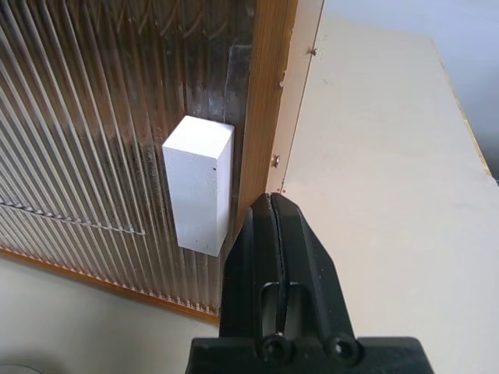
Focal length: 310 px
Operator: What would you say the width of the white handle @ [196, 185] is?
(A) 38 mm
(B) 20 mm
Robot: B
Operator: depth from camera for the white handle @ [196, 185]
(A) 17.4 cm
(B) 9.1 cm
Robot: B
